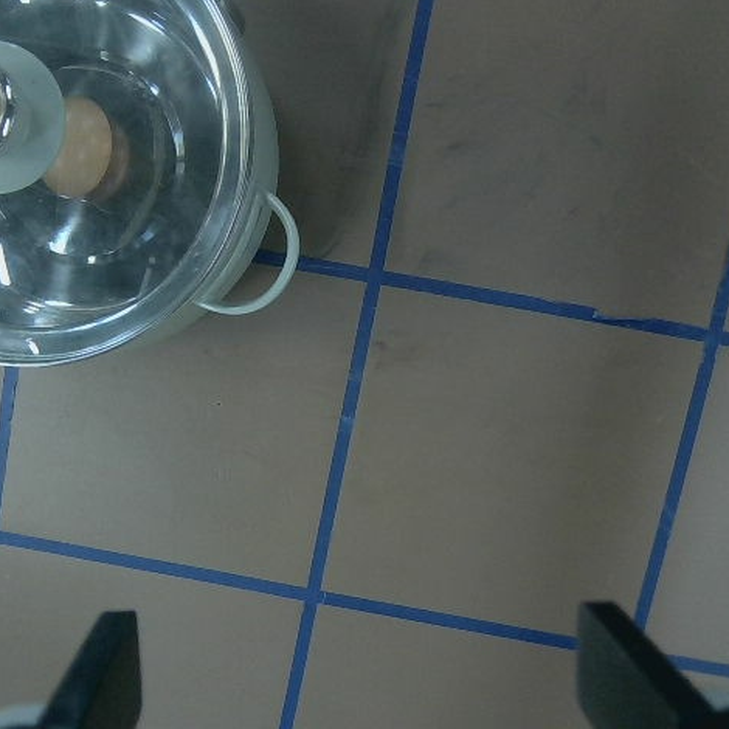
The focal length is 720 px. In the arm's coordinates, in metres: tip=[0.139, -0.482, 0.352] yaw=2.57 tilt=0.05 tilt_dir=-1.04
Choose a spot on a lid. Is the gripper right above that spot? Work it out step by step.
Lid: pixel (24, 154)
Where the gripper would land: (339, 403)
Gap right in the picture ≈ -0.142 m
Gap up in the picture ≈ 0.141 m
Picture right, in the arm's axes = (cos(yaw), sin(yaw)) = (cos(2.57), sin(2.57)) = (-0.841, 0.541)
Picture up, in the arm's axes = (-sin(yaw), cos(yaw)) = (-0.541, -0.841)
Move = gap right · picture right + gap up · picture up = -0.142 · (-0.841, 0.541) + 0.141 · (-0.541, -0.841) = (0.043, -0.195) m
New position = tip + move = (0.139, -0.482) + (0.043, -0.195) = (0.182, -0.677) m
Length of the move = √(0.043² + (-0.195)²) = 0.200 m
Lined up (within 0.02 m)? 0.200 ≥ 0.02, so no
